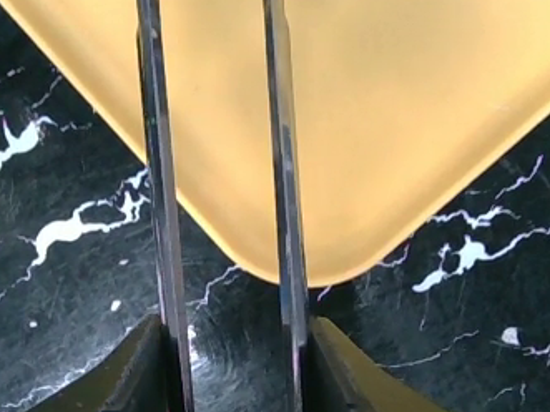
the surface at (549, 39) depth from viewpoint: 21.0 centimeters
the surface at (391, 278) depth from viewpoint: 21.7 centimeters
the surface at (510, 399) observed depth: 21.8 centimeters
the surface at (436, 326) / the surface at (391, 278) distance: 2.2 centimeters
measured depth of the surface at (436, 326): 21.8 centimeters
